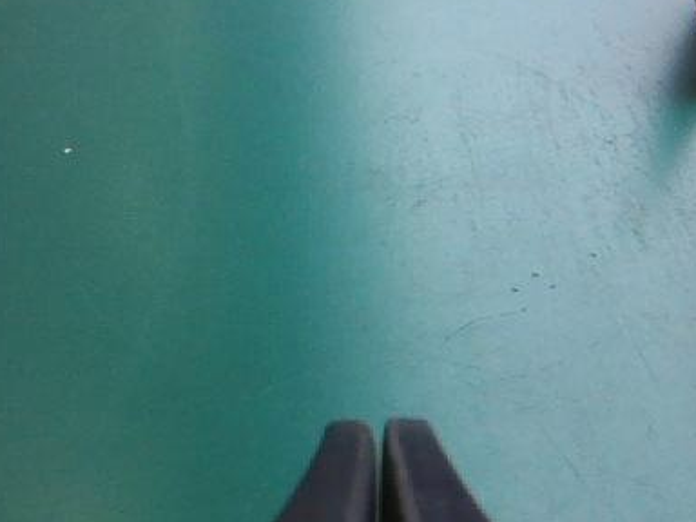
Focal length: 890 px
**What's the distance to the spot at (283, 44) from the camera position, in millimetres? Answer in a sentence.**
The depth is 607 millimetres.

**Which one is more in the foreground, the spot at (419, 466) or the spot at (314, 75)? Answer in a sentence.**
The nearer one is the spot at (419, 466).

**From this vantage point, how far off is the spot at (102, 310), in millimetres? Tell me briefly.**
About 421 millimetres.

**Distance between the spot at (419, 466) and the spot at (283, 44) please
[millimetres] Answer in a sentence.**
That's roughly 536 millimetres.

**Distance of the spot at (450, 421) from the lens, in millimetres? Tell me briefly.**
Approximately 347 millimetres.

